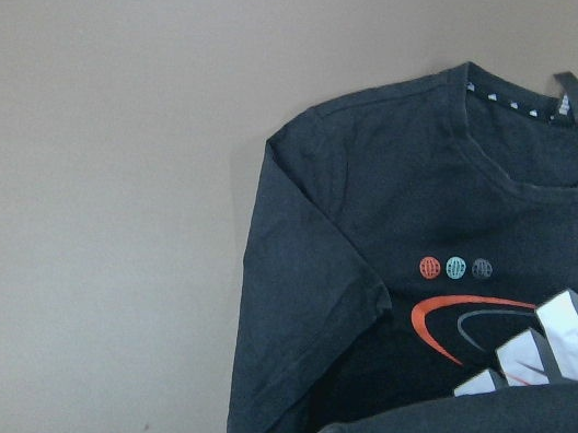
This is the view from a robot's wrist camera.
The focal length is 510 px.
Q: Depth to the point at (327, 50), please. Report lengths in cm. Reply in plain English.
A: The z-distance from the camera to the point at (327, 50) is 42.5 cm.
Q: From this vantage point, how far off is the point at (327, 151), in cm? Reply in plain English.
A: The camera is separated from the point at (327, 151) by 40.8 cm.
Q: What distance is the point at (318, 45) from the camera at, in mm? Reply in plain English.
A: In this image, the depth of the point at (318, 45) is roughly 426 mm.
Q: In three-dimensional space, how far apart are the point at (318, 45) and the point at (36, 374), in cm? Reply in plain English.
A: The point at (36, 374) lies at a distance from the point at (318, 45) of about 33.9 cm.
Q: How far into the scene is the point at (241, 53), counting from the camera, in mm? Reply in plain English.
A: The z-distance from the camera to the point at (241, 53) is 426 mm.
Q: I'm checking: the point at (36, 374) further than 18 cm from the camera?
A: yes
